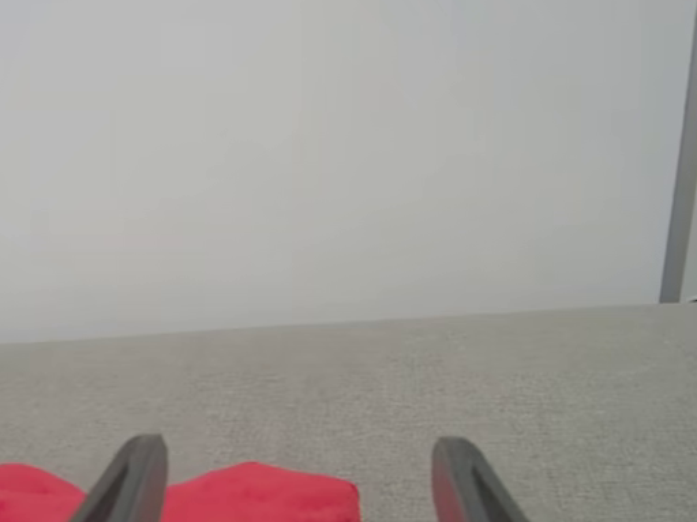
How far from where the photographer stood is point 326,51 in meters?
0.615

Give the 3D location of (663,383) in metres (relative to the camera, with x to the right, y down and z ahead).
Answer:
(0.166, 0.065, 0.363)

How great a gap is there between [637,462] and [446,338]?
0.162 m

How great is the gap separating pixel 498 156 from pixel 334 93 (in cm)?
15.3

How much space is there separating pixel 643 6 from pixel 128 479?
23.72 inches

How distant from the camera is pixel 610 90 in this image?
0.607 metres

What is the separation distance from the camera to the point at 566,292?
0.666m

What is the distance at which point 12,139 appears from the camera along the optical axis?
0.662m

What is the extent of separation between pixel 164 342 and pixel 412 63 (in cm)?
31.7

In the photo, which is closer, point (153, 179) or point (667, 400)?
point (667, 400)

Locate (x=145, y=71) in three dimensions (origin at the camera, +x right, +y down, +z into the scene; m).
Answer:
(-0.183, -0.168, 0.633)

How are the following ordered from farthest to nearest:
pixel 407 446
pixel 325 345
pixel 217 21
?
pixel 217 21 → pixel 325 345 → pixel 407 446

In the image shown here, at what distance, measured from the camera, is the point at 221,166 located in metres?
0.655

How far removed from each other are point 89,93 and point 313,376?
0.393 metres

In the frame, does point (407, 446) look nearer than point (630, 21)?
Yes

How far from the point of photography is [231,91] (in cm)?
63.2

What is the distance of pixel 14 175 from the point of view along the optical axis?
67.4 centimetres

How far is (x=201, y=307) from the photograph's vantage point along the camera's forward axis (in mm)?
705

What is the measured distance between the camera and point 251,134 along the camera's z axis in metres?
0.643

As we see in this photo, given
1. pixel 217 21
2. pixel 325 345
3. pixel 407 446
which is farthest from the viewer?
pixel 217 21

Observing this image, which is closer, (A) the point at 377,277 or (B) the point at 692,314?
(B) the point at 692,314

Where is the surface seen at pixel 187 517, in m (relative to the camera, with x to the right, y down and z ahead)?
(-0.057, 0.090, 0.223)

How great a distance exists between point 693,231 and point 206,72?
1.548 ft
